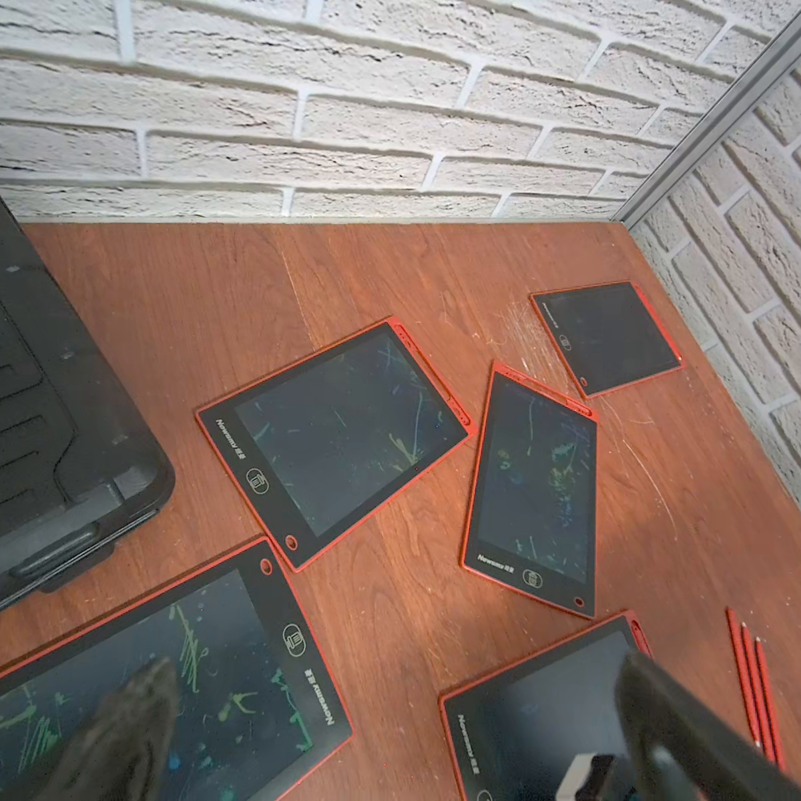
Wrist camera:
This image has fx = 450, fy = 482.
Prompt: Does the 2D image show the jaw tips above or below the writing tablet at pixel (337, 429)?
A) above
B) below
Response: B)

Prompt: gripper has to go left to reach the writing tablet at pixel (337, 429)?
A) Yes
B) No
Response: A)

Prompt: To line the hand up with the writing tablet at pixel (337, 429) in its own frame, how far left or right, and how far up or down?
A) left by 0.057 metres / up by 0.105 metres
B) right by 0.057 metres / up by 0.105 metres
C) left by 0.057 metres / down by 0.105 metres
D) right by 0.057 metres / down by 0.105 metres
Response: C)

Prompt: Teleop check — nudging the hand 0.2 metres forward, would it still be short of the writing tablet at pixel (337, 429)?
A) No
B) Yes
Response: B)

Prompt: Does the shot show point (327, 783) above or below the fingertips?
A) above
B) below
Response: B)

